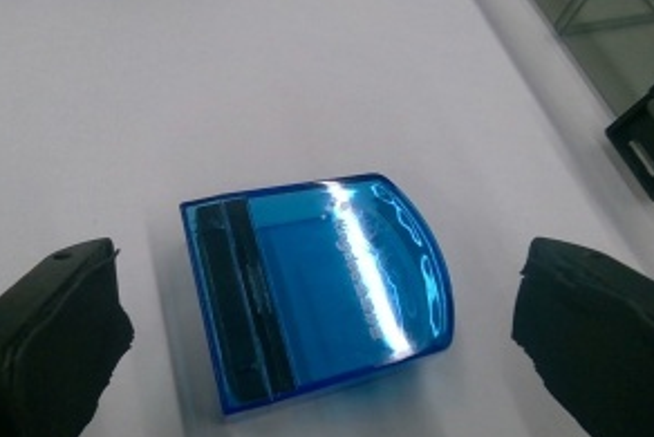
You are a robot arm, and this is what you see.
Can you estimate how wide the blue box actually is? Tell me briefly.
About 0.058 m across.
How far away from the viewer does the blue box sit? Tell me briefly.
Estimated at 0.110 m.
